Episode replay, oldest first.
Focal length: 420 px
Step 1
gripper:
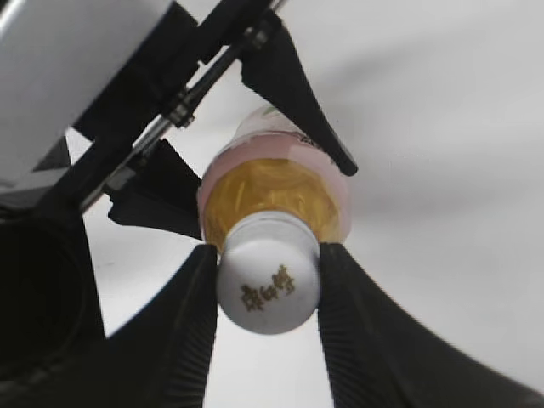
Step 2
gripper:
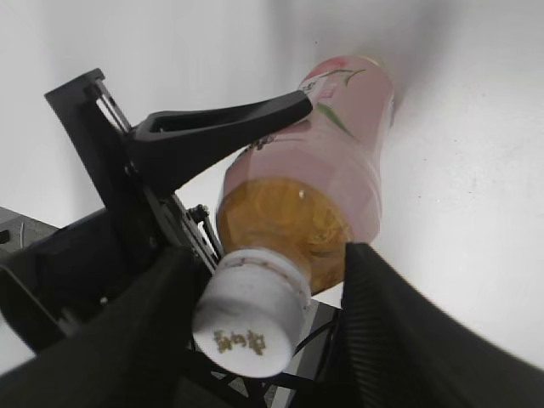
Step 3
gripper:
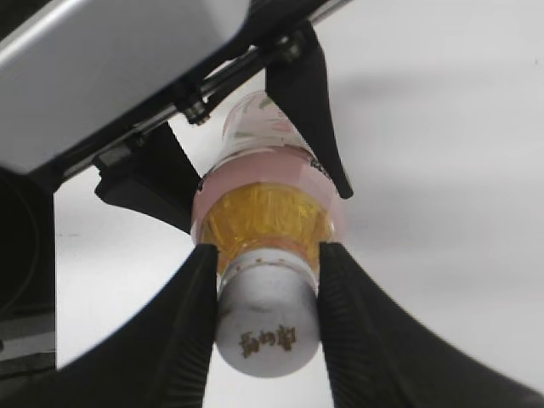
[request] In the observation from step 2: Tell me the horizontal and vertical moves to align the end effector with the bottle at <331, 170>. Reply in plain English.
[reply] To point right at the bottle at <331, 170>, I need to shift 23 mm right and 18 mm up.
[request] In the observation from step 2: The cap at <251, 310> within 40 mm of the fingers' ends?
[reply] yes
